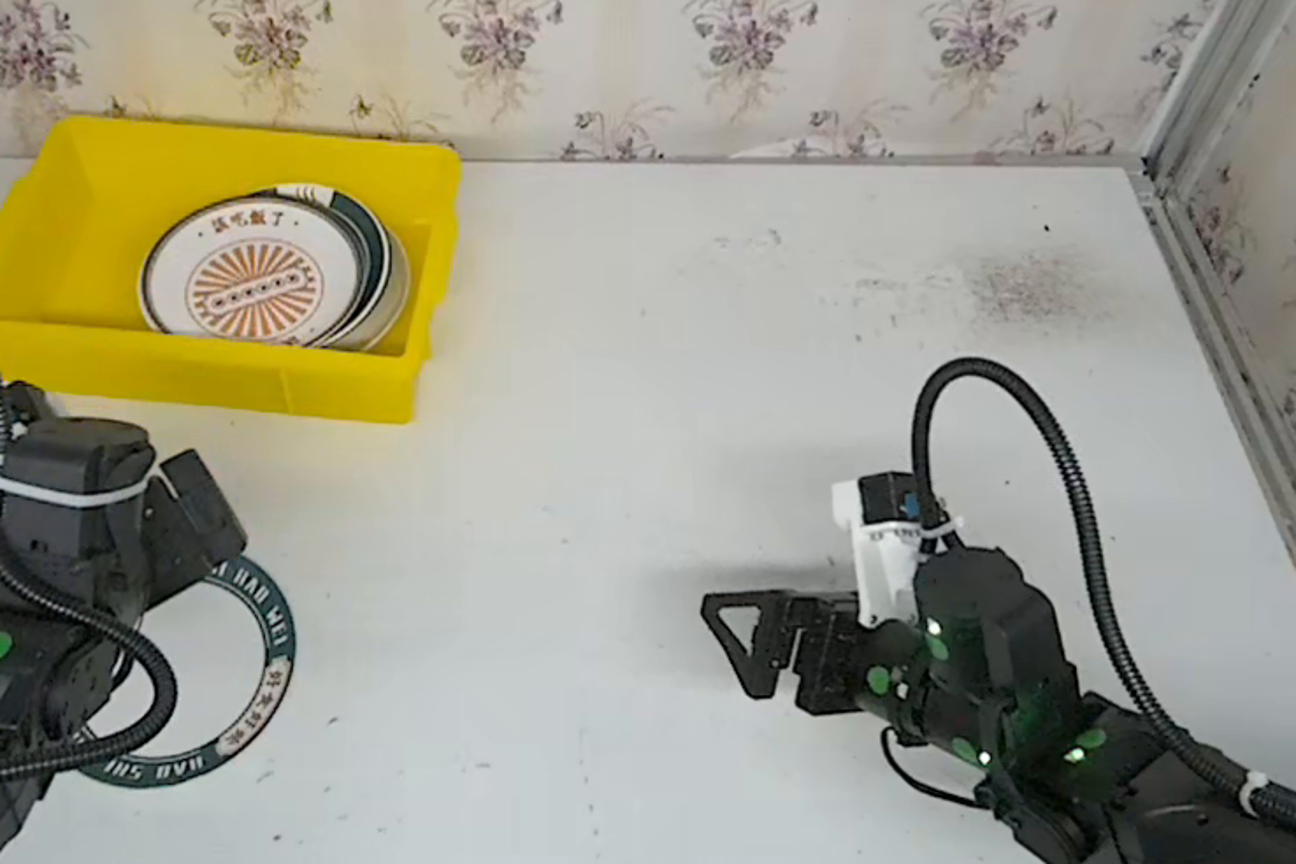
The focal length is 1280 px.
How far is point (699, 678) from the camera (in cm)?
90.2
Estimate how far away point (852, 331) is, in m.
1.122
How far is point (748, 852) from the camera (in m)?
0.831
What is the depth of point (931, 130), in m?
1.277
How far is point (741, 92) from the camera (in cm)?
124.1
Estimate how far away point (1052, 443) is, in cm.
63.0
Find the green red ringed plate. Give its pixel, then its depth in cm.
(378, 302), 106.7 cm
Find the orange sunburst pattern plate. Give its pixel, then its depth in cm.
(260, 269), 108.0 cm
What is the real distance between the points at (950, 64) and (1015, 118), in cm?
9.9
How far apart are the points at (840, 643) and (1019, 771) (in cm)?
12.2
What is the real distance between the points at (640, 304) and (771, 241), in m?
0.153
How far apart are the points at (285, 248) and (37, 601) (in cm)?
54.0
